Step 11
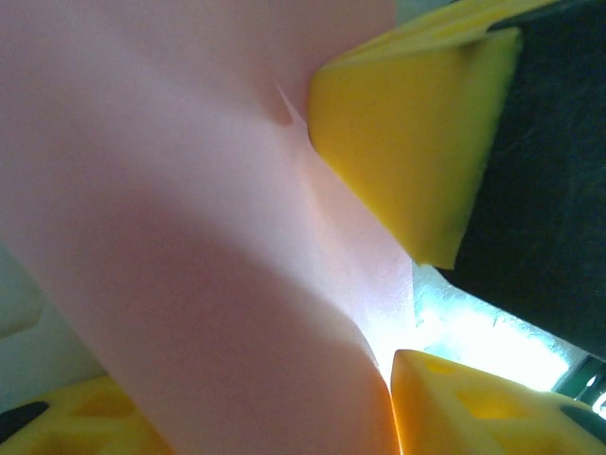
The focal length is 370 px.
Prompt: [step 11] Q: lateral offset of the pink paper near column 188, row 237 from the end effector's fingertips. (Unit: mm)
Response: 22 mm to the left

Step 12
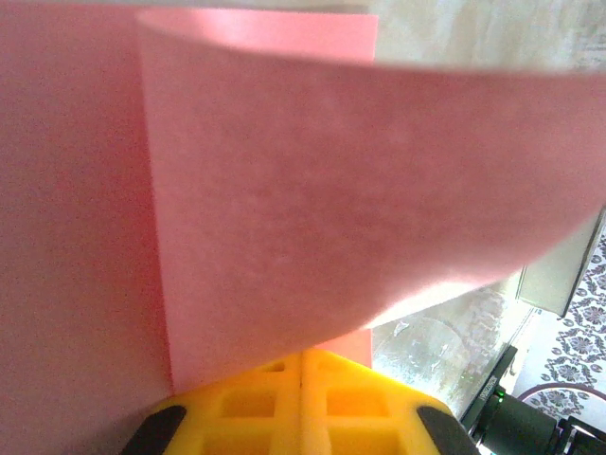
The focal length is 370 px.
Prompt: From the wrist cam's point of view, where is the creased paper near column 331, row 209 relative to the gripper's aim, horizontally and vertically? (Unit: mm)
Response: 6 mm to the right / 46 mm up

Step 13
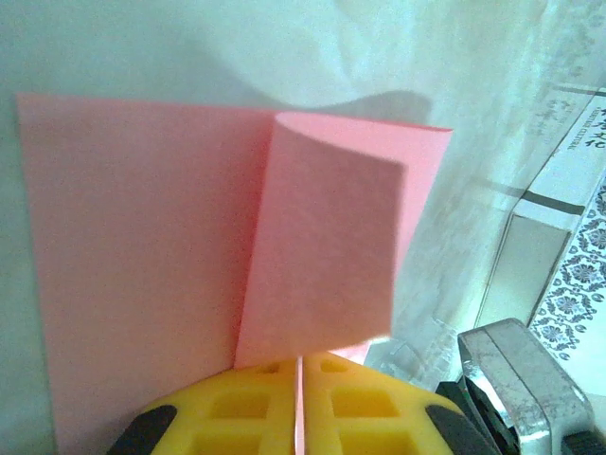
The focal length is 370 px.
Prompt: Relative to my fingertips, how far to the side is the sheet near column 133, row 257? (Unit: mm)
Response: 24 mm to the left

